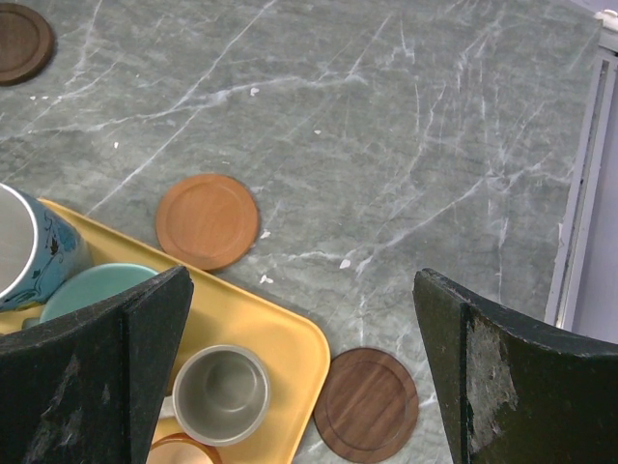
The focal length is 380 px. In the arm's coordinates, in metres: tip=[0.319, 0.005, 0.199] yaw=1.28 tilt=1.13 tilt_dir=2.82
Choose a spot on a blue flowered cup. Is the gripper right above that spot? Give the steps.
Blue flowered cup: at (43, 251)
Going straight down, the gripper lands at: (294, 301)
Error right in the image: about -0.157 m
Error up in the image: about 0.021 m
Image right, in the arm's axes = (cos(yaw), sin(yaw)) = (cos(1.28), sin(1.28)) = (0.287, 0.958)
Image up, in the arm's axes = (-sin(yaw), cos(yaw)) = (-0.958, 0.287)
Move = error right * image right + error up * image up = -0.157 * (0.287, 0.958) + 0.021 * (-0.958, 0.287) = (-0.065, -0.144) m
Goal = tip + move = (0.319, 0.005) + (-0.065, -0.144) = (0.254, -0.139) m
Distance to move = sqrt((-0.065)^2 + (-0.144)^2) = 0.158 m
Lined up (within 0.02 m)? 0.158 >= 0.02, so no
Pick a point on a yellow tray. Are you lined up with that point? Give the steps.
Yellow tray: at (226, 314)
Going straight down, the gripper lands at: (294, 301)
Error right in the image: about -0.058 m
Error up in the image: about -0.012 m
Image right, in the arm's axes = (cos(yaw), sin(yaw)) = (cos(1.28), sin(1.28)) = (0.287, 0.958)
Image up, in the arm's axes = (-sin(yaw), cos(yaw)) = (-0.958, 0.287)
Move = error right * image right + error up * image up = -0.058 * (0.287, 0.958) + (-0.012) * (-0.958, 0.287) = (-0.005, -0.059) m
Goal = tip + move = (0.319, 0.005) + (-0.005, -0.059) = (0.314, -0.054) m
Distance to move = sqrt((-0.005)^2 + (-0.059)^2) = 0.059 m
Lined up (within 0.02 m)? 0.059 >= 0.02, so no
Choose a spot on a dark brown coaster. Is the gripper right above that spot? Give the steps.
Dark brown coaster: at (26, 36)
Going straight down, the gripper lands at: (294, 301)
Error right in the image: about -0.266 m
Error up in the image: about 0.248 m
Image right, in the arm's axes = (cos(yaw), sin(yaw)) = (cos(1.28), sin(1.28)) = (0.287, 0.958)
Image up, in the arm's axes = (-sin(yaw), cos(yaw)) = (-0.958, 0.287)
Move = error right * image right + error up * image up = -0.266 * (0.287, 0.958) + 0.248 * (-0.958, 0.287) = (-0.314, -0.184) m
Goal = tip + move = (0.319, 0.005) + (-0.314, -0.184) = (0.005, -0.179) m
Distance to move = sqrt((-0.314)^2 + (-0.184)^2) = 0.364 m
Lined up (within 0.02 m)? 0.364 >= 0.02, so no
